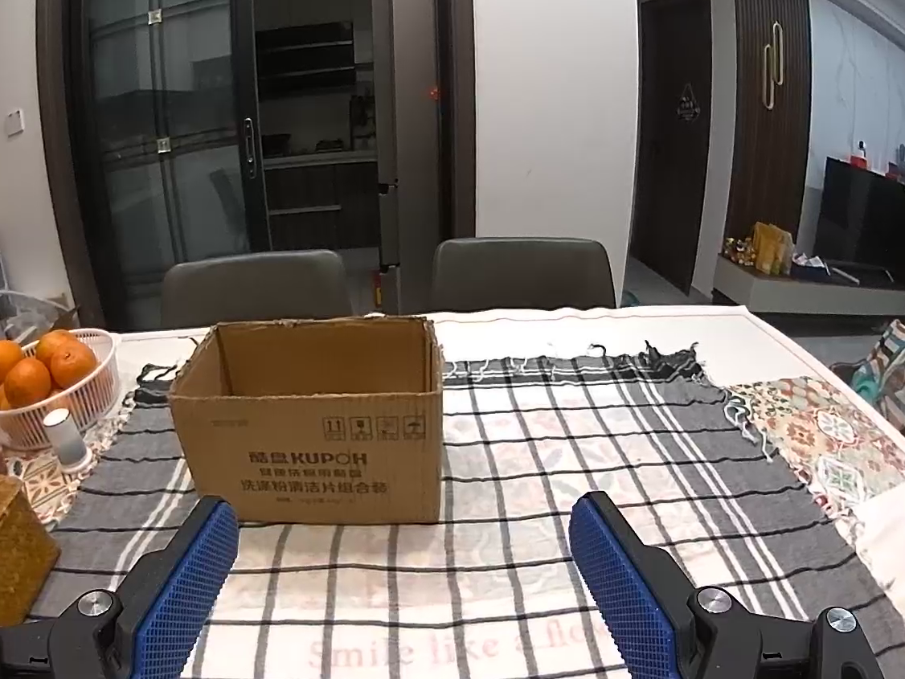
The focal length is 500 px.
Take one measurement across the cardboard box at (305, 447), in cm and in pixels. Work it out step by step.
Real size ≈ 20.3 cm
Opposite edges: (305, 321), (305, 522)
Size in the image = 522 - 321 = 201 px
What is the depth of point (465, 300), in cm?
92.5
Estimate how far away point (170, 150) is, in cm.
153.0
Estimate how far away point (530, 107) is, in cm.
143.2
